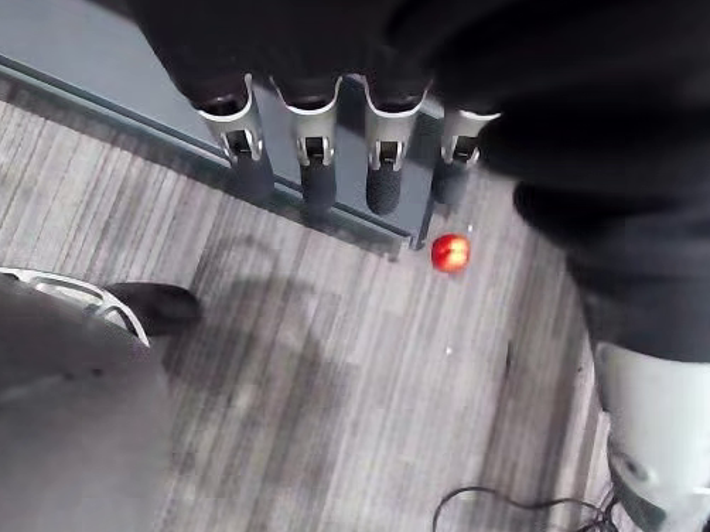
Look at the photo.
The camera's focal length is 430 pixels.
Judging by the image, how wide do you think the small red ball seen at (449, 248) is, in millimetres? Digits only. 56
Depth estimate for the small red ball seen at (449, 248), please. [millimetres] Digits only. 654
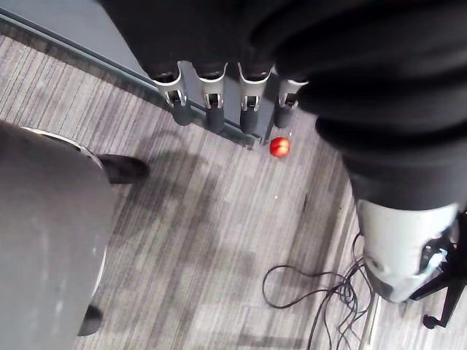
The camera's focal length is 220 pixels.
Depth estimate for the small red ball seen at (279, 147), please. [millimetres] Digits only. 650
